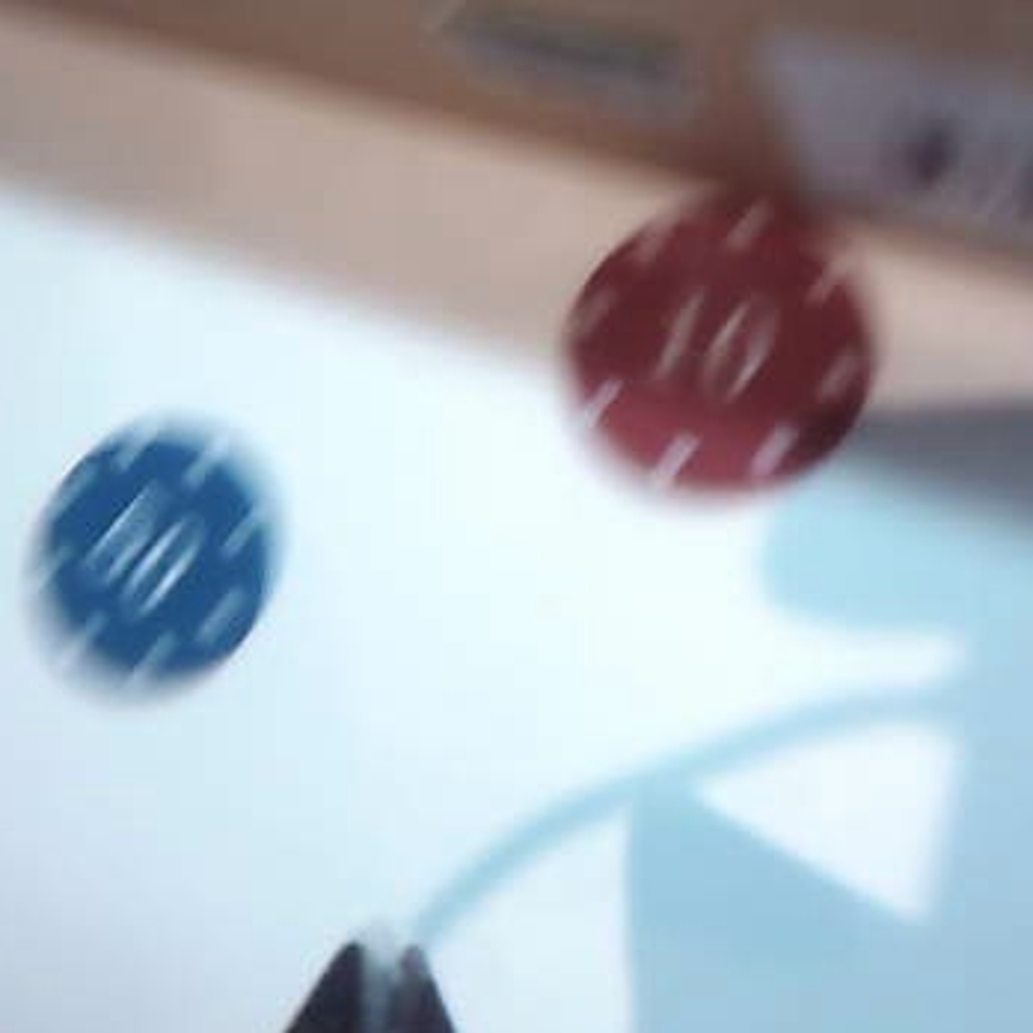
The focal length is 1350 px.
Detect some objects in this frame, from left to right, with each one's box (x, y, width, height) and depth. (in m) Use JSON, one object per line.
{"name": "blue poker chip", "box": [39, 427, 234, 256], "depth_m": 0.190}
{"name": "red poker chip", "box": [567, 196, 306, 294], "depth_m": 0.167}

